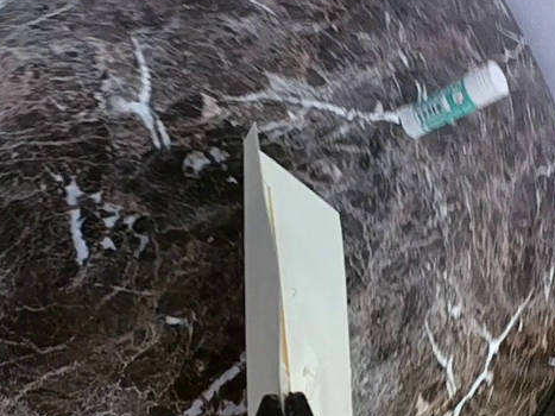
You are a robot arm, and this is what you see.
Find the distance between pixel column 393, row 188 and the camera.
28.5 cm

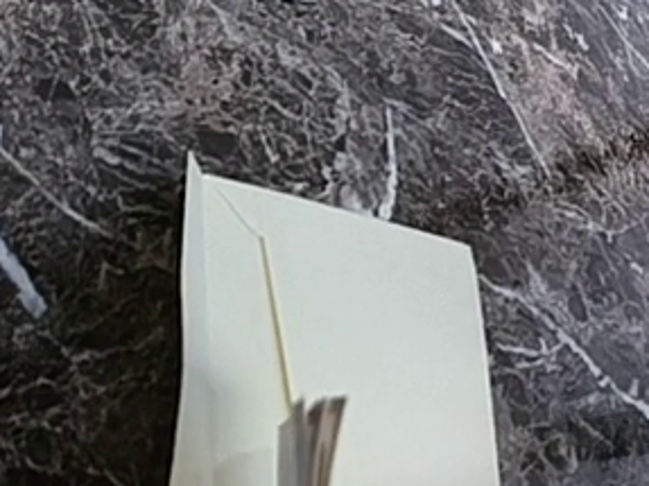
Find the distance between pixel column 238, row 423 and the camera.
17.8 cm

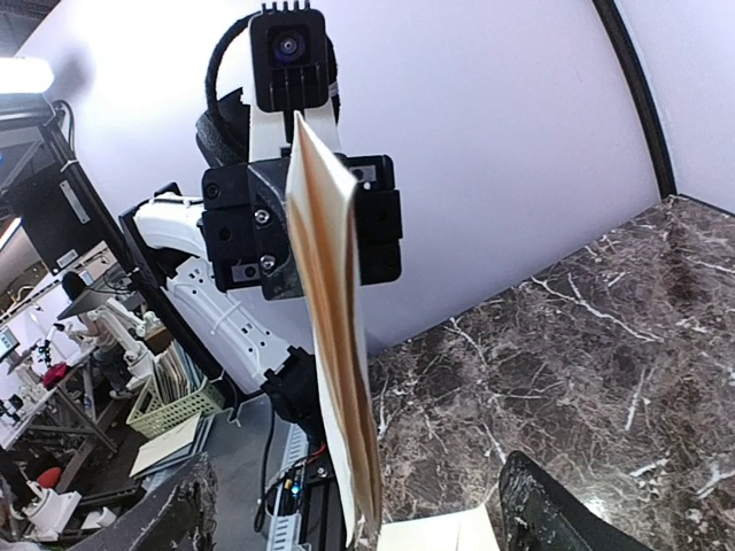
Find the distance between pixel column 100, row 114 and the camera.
57.8 cm

